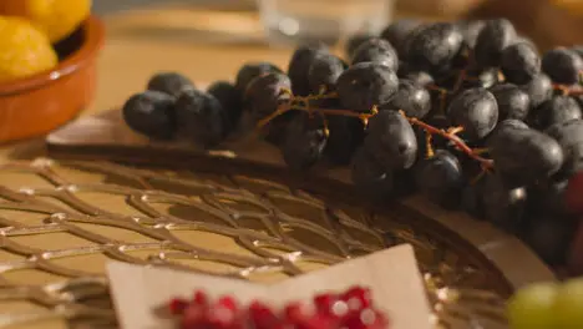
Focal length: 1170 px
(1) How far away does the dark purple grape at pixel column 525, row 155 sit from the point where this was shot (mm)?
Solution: 380
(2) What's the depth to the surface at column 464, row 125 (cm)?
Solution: 40.7
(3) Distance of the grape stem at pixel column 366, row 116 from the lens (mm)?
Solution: 412
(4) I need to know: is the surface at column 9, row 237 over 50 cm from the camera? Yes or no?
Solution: No
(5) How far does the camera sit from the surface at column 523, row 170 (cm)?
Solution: 38.2
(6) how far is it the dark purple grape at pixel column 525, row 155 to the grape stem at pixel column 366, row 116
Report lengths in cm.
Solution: 6.0
